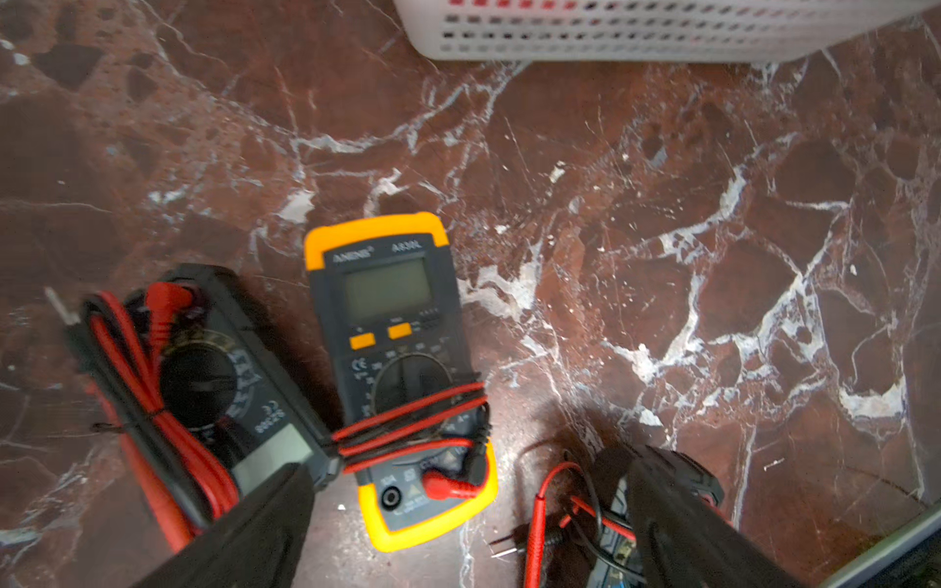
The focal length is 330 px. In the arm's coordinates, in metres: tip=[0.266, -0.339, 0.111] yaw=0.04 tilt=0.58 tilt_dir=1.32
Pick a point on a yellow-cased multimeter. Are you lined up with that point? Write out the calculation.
Yellow-cased multimeter: at (403, 355)
Spot straight below the gripper: (445, 419)
Error right in the picture: about -0.020 m
Error up in the picture: about 0.028 m
Picture right, in the arm's axes = (cos(yaw), sin(yaw)) = (cos(0.04), sin(0.04)) = (0.999, 0.040)
Picture up, in the arm's axes = (-sin(yaw), cos(yaw)) = (-0.040, 0.999)
Move = error right * picture right + error up * picture up = -0.020 * (0.999, 0.040) + 0.028 * (-0.040, 0.999) = (-0.021, 0.027) m
New position = tip + move = (0.266, -0.339) + (-0.021, 0.027) = (0.245, -0.312) m
Distance to move = sqrt((-0.021)^2 + 0.027^2) = 0.034 m
Lined up (within 0.02 m)? 0.034 >= 0.02, so no
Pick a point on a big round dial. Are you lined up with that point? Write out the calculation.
Big round dial: at (213, 376)
Spot straight below the gripper: (445, 419)
Error right in the picture: about -0.104 m
Error up in the picture: about 0.020 m
Picture right, in the arm's axes = (cos(yaw), sin(yaw)) = (cos(0.04), sin(0.04)) = (0.999, 0.040)
Picture up, in the arm's axes = (-sin(yaw), cos(yaw)) = (-0.040, 0.999)
Move = error right * picture right + error up * picture up = -0.104 * (0.999, 0.040) + 0.020 * (-0.040, 0.999) = (-0.105, 0.016) m
New position = tip + move = (0.266, -0.339) + (-0.105, 0.016) = (0.161, -0.323) m
Distance to move = sqrt((-0.105)^2 + 0.016^2) = 0.106 m
Lined up (within 0.02 m)? 0.106 >= 0.02, so no
